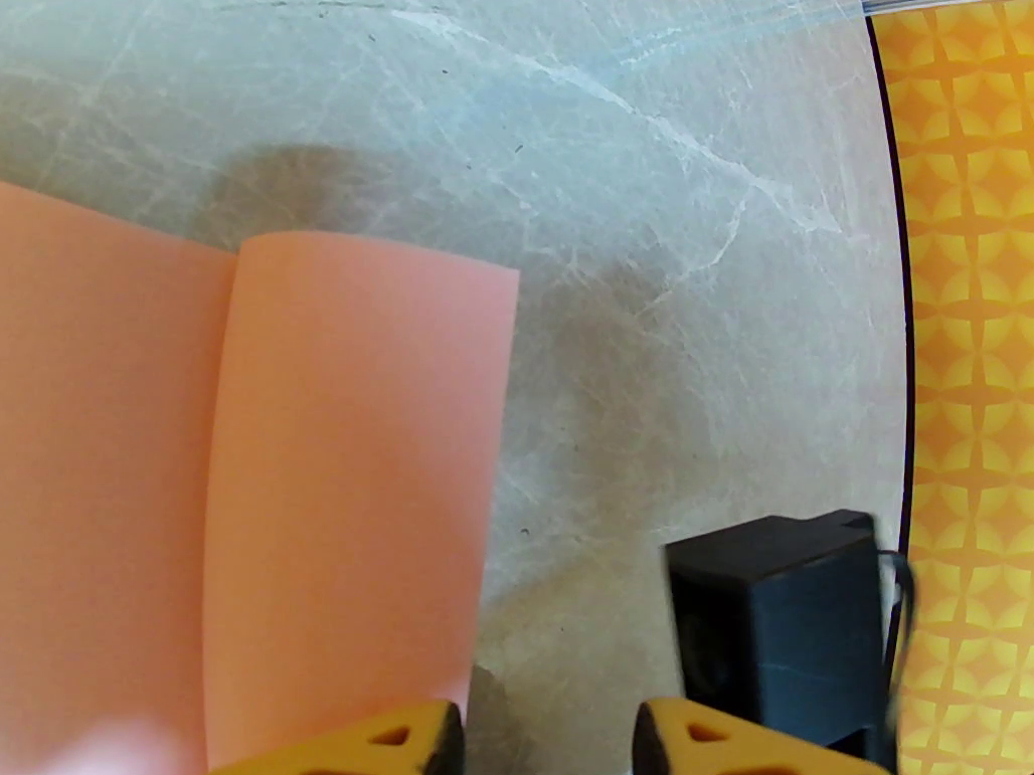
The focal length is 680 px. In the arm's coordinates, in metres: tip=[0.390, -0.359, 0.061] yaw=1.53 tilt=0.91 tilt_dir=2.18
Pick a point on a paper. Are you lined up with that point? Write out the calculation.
Paper: at (81, 550)
Spot straight below the gripper: (436, 670)
Error right in the picture ≈ -0.048 m
Error up in the picture ≈ 0.019 m
Picture right, in the arm's axes = (cos(yaw), sin(yaw)) = (cos(1.53), sin(1.53)) = (0.041, 0.999)
Picture up, in the arm's axes = (-sin(yaw), cos(yaw)) = (-0.999, 0.041)
Move = error right · picture right + error up · picture up = -0.048 · (0.041, 0.999) + 0.019 · (-0.999, 0.041) = (-0.021, -0.047) m
New position = tip + move = (0.390, -0.359) + (-0.021, -0.047) = (0.369, -0.406) m
Length of the move = √((-0.021)² + (-0.047)²) = 0.051 m
Lined up (within 0.02 m)? 0.051 ≥ 0.02, so no
